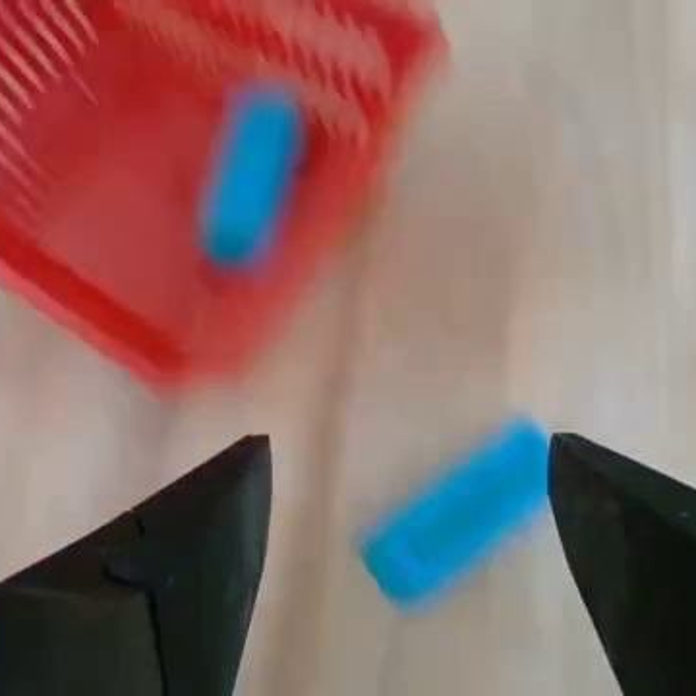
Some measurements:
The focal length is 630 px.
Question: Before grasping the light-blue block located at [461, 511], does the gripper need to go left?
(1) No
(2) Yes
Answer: 1

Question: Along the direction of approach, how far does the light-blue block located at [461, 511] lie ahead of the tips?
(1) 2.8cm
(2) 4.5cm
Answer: 2

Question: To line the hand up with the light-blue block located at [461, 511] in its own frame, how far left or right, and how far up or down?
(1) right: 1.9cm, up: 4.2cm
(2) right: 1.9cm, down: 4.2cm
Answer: 2

